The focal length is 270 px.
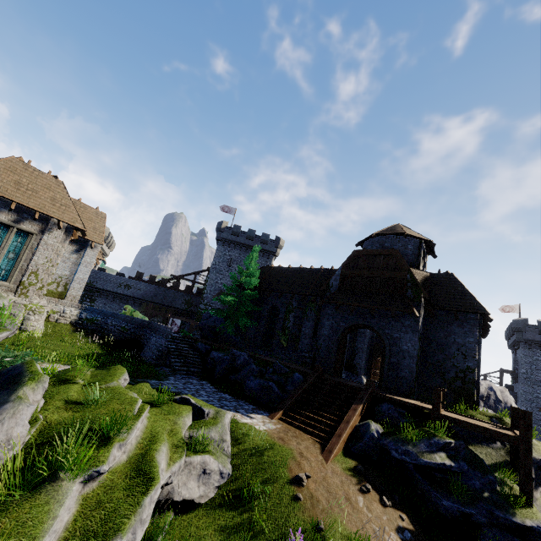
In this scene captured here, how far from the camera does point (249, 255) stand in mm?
26000

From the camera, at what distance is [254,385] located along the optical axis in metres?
15.1

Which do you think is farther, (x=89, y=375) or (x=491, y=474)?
(x=491, y=474)

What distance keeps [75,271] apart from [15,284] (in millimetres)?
5205

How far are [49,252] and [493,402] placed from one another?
34383 millimetres

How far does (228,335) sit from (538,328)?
1739 inches

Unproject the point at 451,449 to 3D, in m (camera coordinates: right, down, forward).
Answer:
(7.27, 7.17, 10.84)

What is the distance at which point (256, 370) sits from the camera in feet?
53.7

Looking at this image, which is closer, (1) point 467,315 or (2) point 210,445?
(2) point 210,445

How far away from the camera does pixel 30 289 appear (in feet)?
58.7

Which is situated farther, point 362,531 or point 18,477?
point 362,531

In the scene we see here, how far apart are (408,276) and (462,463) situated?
9922mm

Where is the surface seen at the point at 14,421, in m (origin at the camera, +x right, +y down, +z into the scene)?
(-4.84, 2.85, 5.12)

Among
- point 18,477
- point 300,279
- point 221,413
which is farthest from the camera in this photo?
point 300,279

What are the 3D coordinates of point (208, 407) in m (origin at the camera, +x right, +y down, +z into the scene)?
(-2.35, 5.17, 10.24)

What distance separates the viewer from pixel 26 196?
58.1 feet

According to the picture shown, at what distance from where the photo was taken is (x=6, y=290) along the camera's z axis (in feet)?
56.2

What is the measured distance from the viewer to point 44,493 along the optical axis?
4777mm

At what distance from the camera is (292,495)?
26.9 ft

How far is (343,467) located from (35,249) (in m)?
21.9

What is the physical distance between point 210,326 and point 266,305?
18.7 ft

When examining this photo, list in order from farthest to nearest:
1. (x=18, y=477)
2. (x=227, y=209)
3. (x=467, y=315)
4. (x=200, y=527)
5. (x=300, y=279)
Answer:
(x=227, y=209) > (x=300, y=279) > (x=467, y=315) > (x=200, y=527) > (x=18, y=477)

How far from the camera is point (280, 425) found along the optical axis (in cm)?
1175
